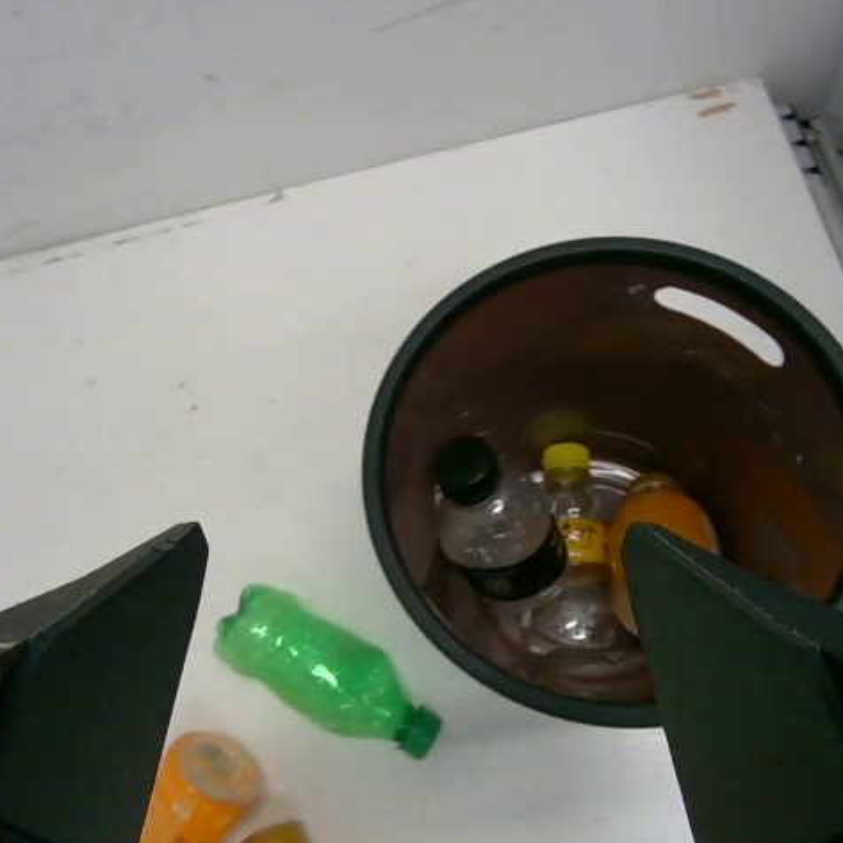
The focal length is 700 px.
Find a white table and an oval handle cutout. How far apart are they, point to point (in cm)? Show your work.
White table: at (109, 409), depth ≈ 60.8 cm
Oval handle cutout: at (719, 323), depth ≈ 30.5 cm
Gap across the image ≈ 40.2 cm
Depth gap = 60.8 - 30.5 = 30.3 cm
Straight-line distance = √(gap across the image² + depth gap²) = √(40.2² + 30.3²) = 50.3 cm
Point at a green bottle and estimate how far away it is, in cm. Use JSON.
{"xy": [323, 667], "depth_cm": 44.8}
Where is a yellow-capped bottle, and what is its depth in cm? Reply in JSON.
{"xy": [567, 505], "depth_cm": 43.6}
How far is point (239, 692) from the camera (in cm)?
50.2
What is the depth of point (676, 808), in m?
0.427
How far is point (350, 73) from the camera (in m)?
0.557
